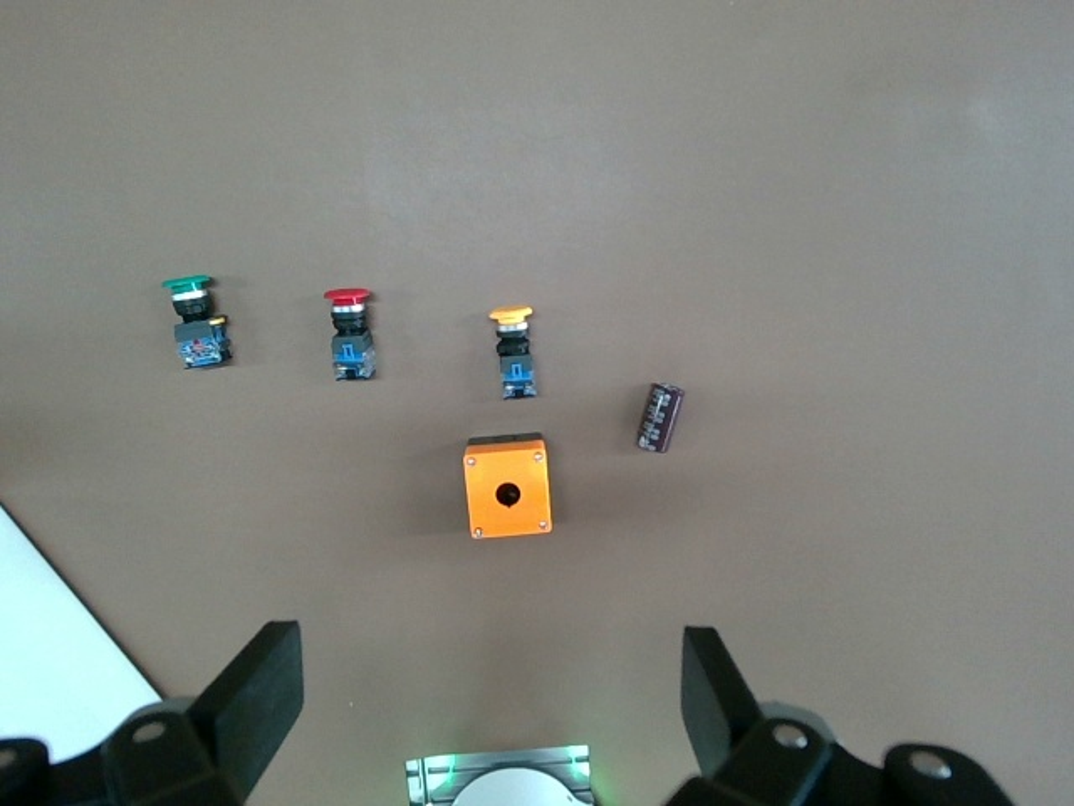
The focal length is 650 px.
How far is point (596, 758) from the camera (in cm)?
70.3
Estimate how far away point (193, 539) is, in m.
0.632
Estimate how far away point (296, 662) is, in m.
0.150
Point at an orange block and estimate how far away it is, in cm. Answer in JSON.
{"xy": [509, 496], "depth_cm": 57.8}
